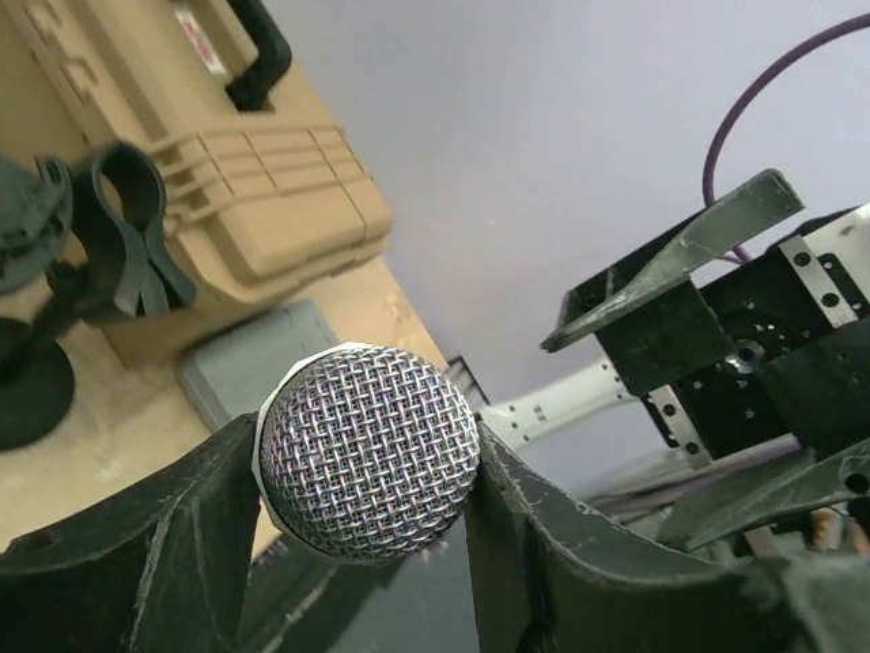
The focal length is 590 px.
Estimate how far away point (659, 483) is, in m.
0.83
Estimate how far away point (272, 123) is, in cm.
48.4
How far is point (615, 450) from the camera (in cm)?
88.8
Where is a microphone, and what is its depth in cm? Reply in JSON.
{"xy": [367, 429], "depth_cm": 10.7}
